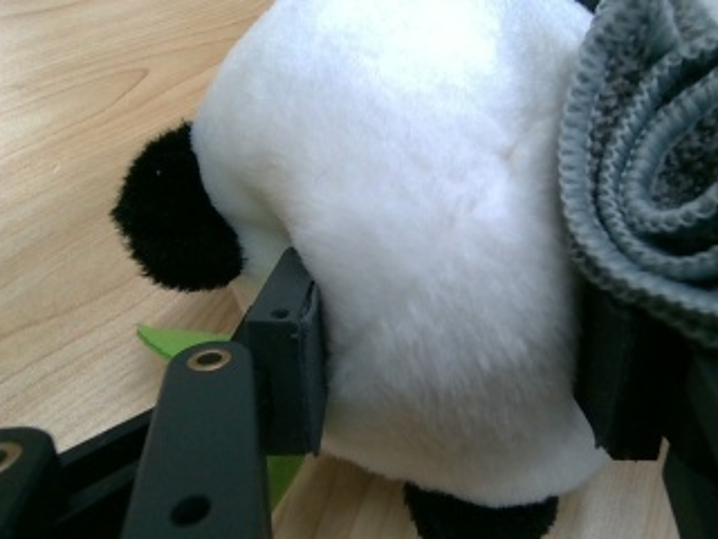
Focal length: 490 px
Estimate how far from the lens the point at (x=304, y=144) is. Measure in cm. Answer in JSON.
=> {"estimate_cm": 8.8}
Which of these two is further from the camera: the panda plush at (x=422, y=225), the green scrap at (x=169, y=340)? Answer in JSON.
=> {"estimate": "green scrap"}
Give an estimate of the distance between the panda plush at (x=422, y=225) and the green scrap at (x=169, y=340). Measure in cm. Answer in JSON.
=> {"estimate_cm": 9.1}
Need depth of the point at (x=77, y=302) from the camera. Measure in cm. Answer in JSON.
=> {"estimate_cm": 15.1}
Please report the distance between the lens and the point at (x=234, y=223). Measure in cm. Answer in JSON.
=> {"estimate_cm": 10.5}
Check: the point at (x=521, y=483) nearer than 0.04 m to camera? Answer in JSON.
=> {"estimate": false}
